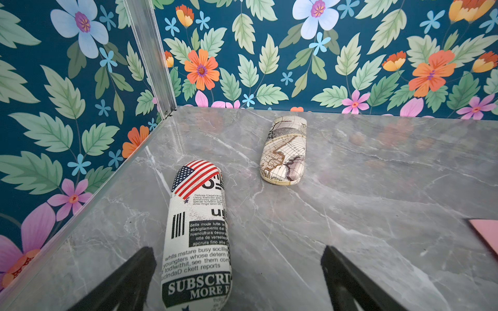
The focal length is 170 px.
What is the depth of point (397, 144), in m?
0.33
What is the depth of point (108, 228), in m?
0.22
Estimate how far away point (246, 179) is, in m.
0.26
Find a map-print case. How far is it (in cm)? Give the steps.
Location: (285, 150)
Edge pixels: (263, 147), (306, 152)
Span in pixels = sqrt((306 - 263)^2 + (152 - 147)^2) = 43 px
Real span ≈ 6.0 cm
Depth = focal length * real span / span in pixels = 170 * 6.0 / 43 = 23.7 cm
